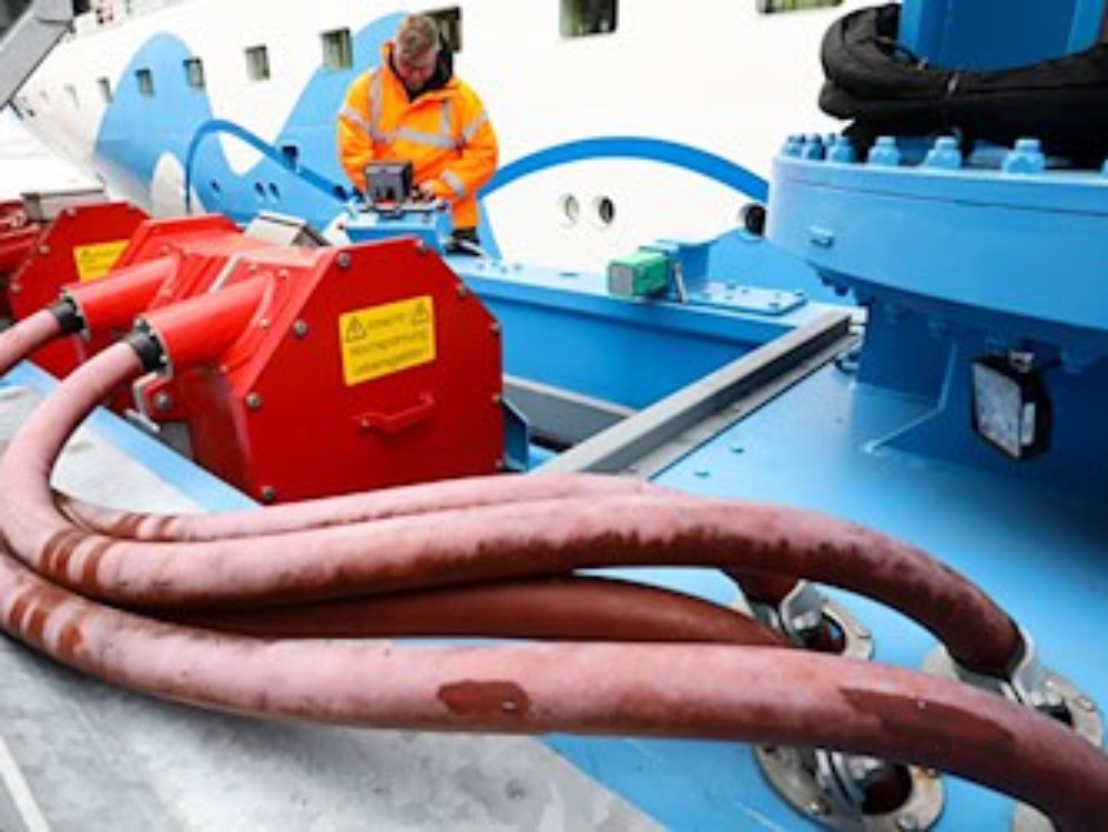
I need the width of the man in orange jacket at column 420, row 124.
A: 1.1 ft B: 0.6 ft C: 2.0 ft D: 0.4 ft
C
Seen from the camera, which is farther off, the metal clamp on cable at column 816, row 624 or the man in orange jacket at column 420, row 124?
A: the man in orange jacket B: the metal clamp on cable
A
